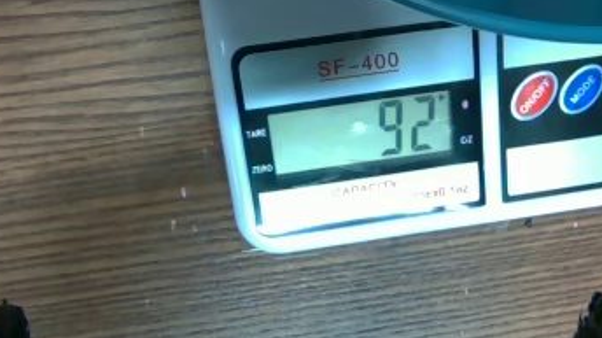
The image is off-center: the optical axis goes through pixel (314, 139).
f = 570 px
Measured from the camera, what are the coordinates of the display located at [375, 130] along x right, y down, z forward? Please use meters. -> (0.018, -0.003, 0.162)
